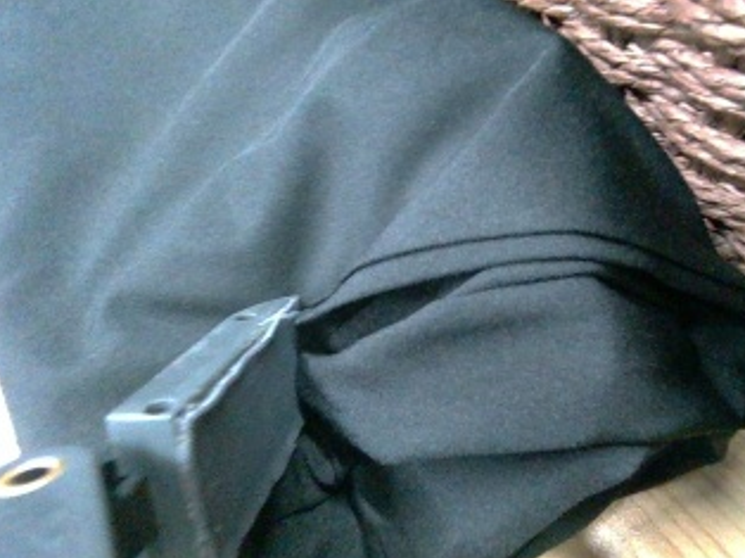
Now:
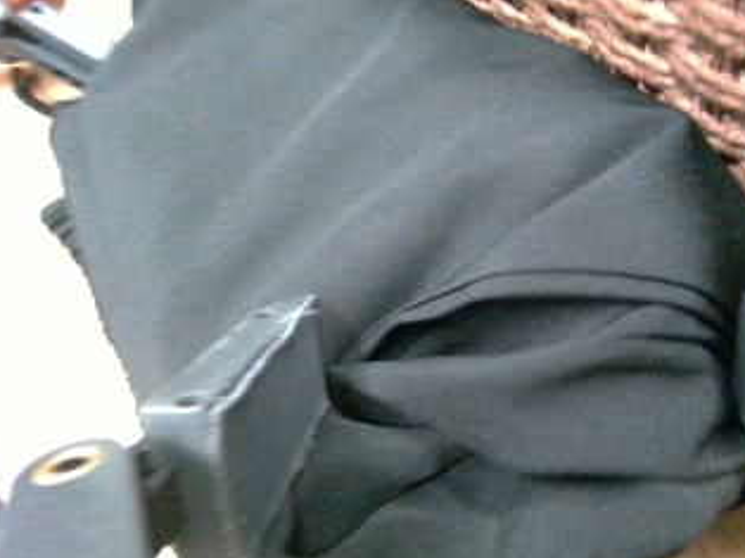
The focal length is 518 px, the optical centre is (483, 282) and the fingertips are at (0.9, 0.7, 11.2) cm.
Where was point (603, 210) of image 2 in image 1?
[501, 171]
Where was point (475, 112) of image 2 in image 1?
[351, 53]
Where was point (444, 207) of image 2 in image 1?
[320, 168]
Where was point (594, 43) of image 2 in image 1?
out of view
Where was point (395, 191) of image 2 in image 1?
[271, 147]
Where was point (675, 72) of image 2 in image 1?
[569, 0]
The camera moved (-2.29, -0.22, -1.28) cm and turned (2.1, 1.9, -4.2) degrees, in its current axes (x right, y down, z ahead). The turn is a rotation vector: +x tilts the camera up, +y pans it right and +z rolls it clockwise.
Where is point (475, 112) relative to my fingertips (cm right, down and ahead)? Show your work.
Same point in image 1: (351, 53)
Lens distortion: small
Without the rotation = (351, 53) rotated by (-2.1, -1.9, 4.2) degrees = (351, 64)
Parallax in x = 351 − 475 = -124 px
Pixels from centre = 351 − 483 = -132 px
Depth = (focal length × move right − pixels from centre × move ahead) ÷ parallax = (518 × (-2.29) − (-132) × (-1.28)) ÷ (-124) = (-1186.22 − 168.96) ÷ (-124) = -1355.18 ÷ (-124) = 10.9 cm
Right of the camera = (x − centre x) × depth ÷ focal length = (475 − 483) × 10.9 ÷ 518 = -0.2 cm
Down from the camera = (y − centre y) × depth ÷ focal length = (112 − 282) × 10.9 ÷ 518 = -3.6 cm
Offset = (right, down, depth) − fingertips = (-0.2, -3.6, 10.9) − (0.9, 0.7, 11.2) = (-1.1, -4.3, -0.3) cm
If I closed now, would that point be between the fingertips? no
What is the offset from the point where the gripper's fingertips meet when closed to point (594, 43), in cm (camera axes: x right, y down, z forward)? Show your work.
Same point in image 1: out of view, so can't triangulate
Depth by eye ≈ 11.5 cm
Right of the camera = (x − centre x) × depth ÷ focal length = (594 − 483) × 11.5 ÷ 518 = 2.5 cm
Down from the camera = (y − centre y) × depth ÷ focal length = (43 − 282) × 11.5 ÷ 518 = -5.3 cm
Offset = (right, down, depth) − fingertips = (2.5, -5.3, 11.5) − (0.9, 0.7, 11.2) = (1.6, -6.0, 0.3) cm
If I closed now, would that point be between the fingertips? no
